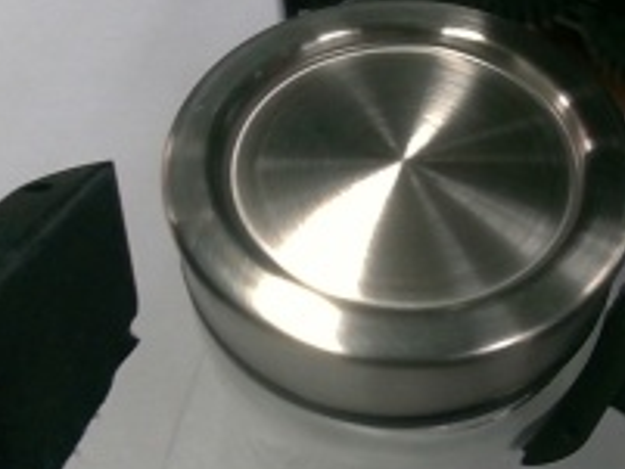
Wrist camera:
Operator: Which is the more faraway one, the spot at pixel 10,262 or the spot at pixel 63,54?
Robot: The spot at pixel 63,54
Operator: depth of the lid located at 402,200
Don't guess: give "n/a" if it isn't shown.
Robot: 11.2 centimetres
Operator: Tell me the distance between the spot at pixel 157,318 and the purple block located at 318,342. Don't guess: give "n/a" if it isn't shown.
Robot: n/a
